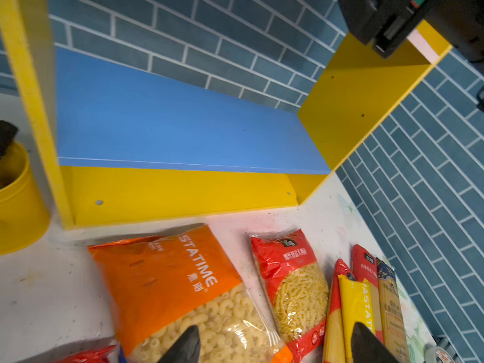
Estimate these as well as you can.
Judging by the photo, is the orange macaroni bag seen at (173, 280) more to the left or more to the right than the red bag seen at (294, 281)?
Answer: Left.
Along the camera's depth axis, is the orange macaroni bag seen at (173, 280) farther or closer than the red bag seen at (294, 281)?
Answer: Closer.
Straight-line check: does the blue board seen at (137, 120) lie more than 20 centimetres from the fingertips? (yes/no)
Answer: Yes.
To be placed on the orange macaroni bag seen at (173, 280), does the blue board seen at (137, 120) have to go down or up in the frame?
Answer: Down.
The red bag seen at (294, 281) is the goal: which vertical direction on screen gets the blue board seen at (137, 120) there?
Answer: Down.
